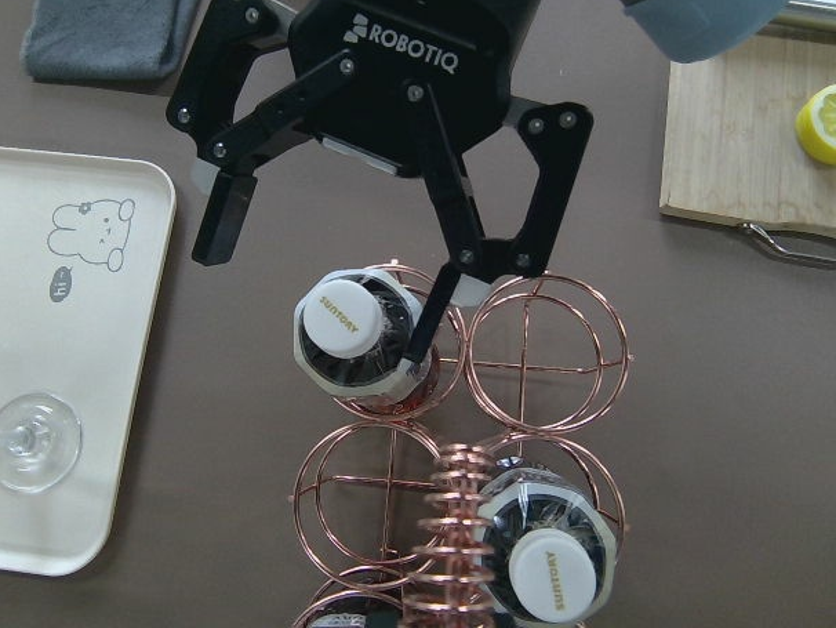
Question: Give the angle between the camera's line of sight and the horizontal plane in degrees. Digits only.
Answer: 77

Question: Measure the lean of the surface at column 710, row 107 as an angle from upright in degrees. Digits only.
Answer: 89

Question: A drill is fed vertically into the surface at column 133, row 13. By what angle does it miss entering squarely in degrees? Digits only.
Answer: 2

